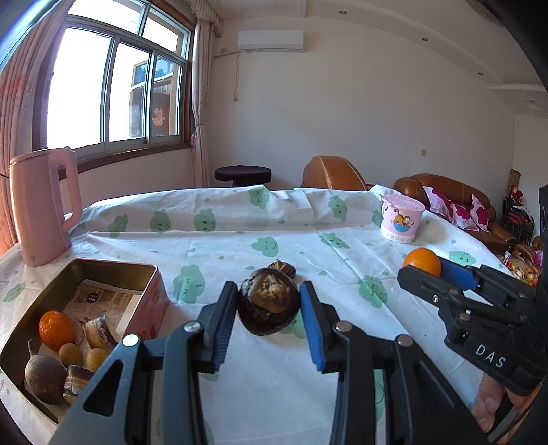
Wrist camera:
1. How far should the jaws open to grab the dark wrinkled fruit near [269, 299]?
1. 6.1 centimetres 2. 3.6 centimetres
2. 3.6 centimetres
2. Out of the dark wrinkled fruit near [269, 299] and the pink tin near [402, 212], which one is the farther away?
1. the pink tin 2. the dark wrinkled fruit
1. the pink tin
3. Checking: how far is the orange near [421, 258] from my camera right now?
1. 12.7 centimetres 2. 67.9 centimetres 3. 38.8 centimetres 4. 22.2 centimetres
1. 12.7 centimetres
